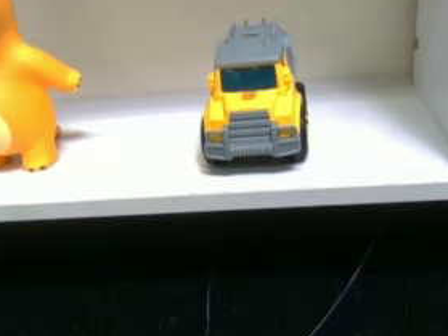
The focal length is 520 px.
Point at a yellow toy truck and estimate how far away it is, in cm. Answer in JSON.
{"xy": [254, 119], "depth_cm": 29.5}
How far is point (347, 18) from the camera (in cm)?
42.8
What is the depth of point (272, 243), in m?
0.415
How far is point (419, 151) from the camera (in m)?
0.321
